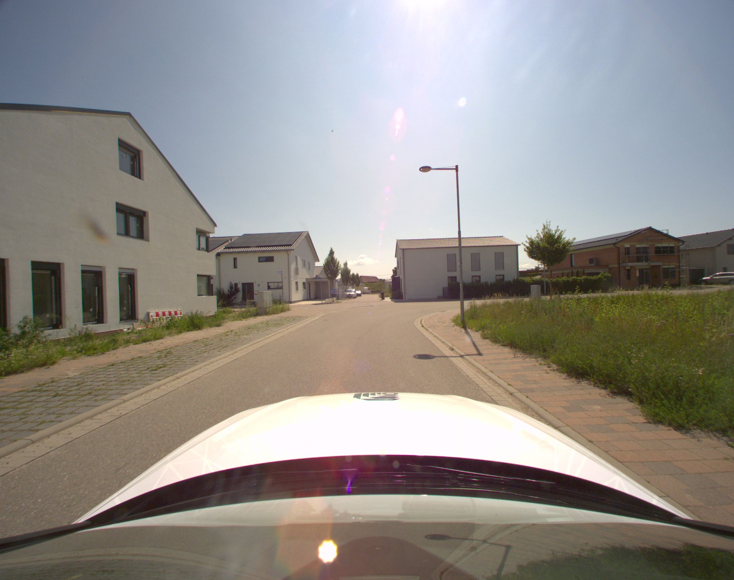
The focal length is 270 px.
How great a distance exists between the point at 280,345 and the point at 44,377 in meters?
4.28

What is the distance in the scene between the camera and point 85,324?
413 inches

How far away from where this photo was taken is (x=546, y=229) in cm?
2148

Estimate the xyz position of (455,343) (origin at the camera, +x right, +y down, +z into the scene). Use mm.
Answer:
(2264, 1497, 7483)

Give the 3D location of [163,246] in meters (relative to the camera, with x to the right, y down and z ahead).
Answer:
(-10.72, -2.14, 14.12)

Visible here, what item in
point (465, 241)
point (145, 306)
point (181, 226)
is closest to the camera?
point (145, 306)

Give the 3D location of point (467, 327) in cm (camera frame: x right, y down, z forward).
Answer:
(353, 143, 1015)

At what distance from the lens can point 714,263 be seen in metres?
37.3

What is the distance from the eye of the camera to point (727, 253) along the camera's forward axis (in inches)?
1476

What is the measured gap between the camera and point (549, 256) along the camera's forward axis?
71.0 feet

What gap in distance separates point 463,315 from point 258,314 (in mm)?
11802

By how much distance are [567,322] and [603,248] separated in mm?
40430

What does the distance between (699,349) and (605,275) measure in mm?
34611

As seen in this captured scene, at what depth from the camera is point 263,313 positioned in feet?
54.6

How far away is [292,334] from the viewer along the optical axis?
375 inches

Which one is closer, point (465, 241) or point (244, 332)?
point (244, 332)

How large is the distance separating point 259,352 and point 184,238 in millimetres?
12681

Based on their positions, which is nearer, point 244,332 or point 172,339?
point 172,339

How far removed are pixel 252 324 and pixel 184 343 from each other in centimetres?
427

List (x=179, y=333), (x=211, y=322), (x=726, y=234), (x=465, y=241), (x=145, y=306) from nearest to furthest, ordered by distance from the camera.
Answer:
(x=179, y=333), (x=211, y=322), (x=145, y=306), (x=465, y=241), (x=726, y=234)

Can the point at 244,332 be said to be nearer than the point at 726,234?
Yes

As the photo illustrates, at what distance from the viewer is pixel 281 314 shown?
16667 mm

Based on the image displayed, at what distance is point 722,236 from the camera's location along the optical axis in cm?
3798
